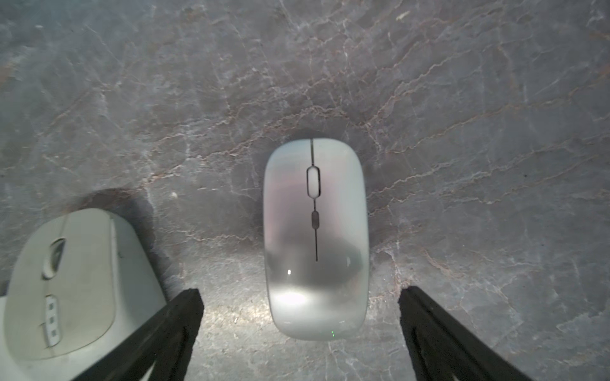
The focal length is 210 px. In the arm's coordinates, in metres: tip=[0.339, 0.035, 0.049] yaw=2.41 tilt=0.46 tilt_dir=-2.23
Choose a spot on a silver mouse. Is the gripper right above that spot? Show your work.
Silver mouse: pixel (315, 237)
Where the gripper would land: (303, 283)
Gap right in the picture ≈ 0.006 m
Gap up in the picture ≈ 0.024 m
Picture right, in the arm's axes = (cos(yaw), sin(yaw)) = (cos(2.41), sin(2.41)) = (-0.744, 0.668)
Picture up, in the arm's axes = (-sin(yaw), cos(yaw)) = (-0.668, -0.744)
Move = gap right × picture right + gap up × picture up = 0.006 × (-0.744, 0.668) + 0.024 × (-0.668, -0.744) = (-0.020, -0.014) m
Goal = tip + move = (0.339, 0.035) + (-0.020, -0.014) = (0.319, 0.021) m
Length of the move = √((-0.020)² + (-0.014)²) = 0.024 m
Lined up (within 0.02 m)? 0.024 ≥ 0.02, so no
